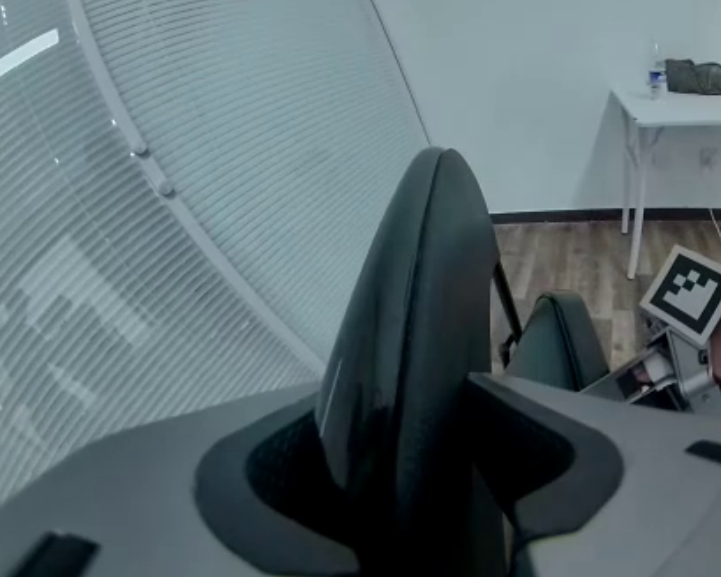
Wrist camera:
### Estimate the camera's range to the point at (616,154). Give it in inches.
33.8 in.

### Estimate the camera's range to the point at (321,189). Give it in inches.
33.5 in.

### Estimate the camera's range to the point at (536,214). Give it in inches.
53.1 in.

